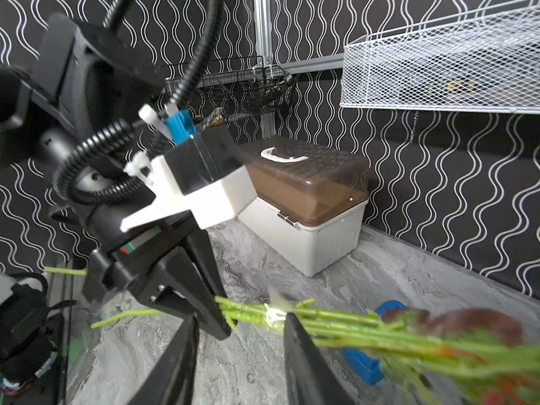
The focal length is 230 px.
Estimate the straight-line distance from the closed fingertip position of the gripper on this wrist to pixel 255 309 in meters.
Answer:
0.067

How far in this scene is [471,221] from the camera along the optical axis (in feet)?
1.716

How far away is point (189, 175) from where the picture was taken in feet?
0.388

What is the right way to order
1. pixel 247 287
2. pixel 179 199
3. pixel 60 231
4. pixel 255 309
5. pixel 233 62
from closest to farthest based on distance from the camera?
1. pixel 179 199
2. pixel 255 309
3. pixel 247 287
4. pixel 60 231
5. pixel 233 62

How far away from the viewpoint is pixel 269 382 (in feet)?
1.123

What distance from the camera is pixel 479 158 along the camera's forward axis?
487 mm

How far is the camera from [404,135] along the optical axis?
22.63 inches

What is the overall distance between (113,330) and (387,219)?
693mm

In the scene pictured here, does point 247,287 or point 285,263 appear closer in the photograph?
point 247,287

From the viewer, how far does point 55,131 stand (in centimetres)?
16.3

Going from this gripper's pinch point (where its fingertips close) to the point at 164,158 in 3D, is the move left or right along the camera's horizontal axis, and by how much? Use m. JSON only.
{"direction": "left", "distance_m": 0.048}

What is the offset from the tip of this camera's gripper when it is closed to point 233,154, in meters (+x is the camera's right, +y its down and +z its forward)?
(-0.010, -0.075, 0.035)

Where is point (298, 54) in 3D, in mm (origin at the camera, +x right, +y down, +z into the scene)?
(82, -424, 706)

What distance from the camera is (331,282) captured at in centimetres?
50.2

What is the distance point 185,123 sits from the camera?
0.409 feet

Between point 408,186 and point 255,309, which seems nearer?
point 255,309

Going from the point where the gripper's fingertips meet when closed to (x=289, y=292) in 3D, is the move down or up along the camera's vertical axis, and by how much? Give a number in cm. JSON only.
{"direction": "down", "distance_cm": 12.5}

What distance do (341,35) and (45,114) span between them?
2.143 ft

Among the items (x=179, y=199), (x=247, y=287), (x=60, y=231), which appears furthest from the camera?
(x=60, y=231)

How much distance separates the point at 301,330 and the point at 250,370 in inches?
13.43

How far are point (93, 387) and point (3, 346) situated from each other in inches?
5.44

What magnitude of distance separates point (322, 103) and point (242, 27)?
34.8 centimetres

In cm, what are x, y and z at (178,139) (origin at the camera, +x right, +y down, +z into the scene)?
(-5.4, -3.4, 12.6)

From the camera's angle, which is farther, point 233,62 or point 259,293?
point 233,62

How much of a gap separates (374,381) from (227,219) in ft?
1.170

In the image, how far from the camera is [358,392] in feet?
1.101

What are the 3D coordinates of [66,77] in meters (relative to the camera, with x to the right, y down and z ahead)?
(-0.145, -0.083, 0.142)
